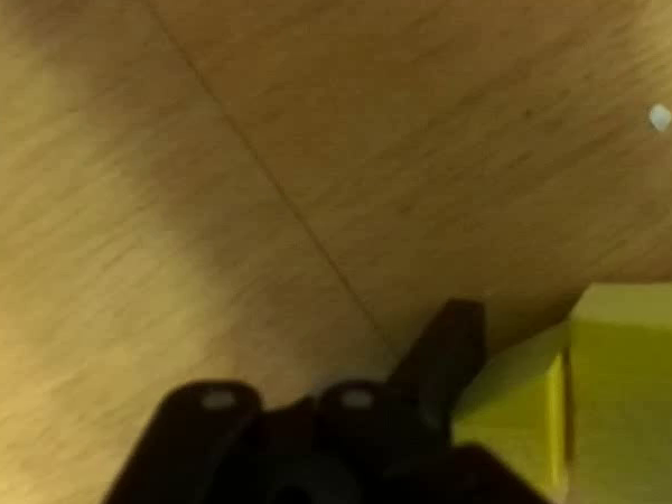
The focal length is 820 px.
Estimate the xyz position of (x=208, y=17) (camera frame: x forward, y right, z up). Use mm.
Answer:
(146, -21, 40)

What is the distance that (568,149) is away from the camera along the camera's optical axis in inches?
5.90

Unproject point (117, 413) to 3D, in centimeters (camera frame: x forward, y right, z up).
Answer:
(16.0, -4.1, -3.1)

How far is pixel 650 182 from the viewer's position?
0.151 meters

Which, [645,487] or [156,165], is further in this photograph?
[156,165]

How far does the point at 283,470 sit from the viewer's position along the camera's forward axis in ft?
0.373

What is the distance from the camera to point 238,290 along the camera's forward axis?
0.511 feet

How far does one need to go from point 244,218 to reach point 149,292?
2.2 centimetres

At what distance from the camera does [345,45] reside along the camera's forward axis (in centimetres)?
14.7

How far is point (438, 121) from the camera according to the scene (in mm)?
149

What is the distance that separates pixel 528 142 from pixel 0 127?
0.093 m

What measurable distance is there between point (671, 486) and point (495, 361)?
3.7 cm

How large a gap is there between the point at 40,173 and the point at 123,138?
16 millimetres

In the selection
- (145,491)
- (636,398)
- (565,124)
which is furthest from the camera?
(565,124)

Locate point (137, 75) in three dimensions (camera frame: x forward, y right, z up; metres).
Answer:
(0.148, -0.034, 0.030)

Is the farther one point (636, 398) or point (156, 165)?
point (156, 165)

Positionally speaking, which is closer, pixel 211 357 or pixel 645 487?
pixel 645 487

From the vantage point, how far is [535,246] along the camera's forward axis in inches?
6.05

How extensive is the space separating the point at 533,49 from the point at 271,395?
0.081 metres

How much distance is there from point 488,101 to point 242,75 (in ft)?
0.144

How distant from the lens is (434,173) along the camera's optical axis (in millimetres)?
151

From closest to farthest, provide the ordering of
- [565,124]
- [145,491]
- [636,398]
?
[145,491] → [636,398] → [565,124]

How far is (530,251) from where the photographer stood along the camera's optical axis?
0.154 meters
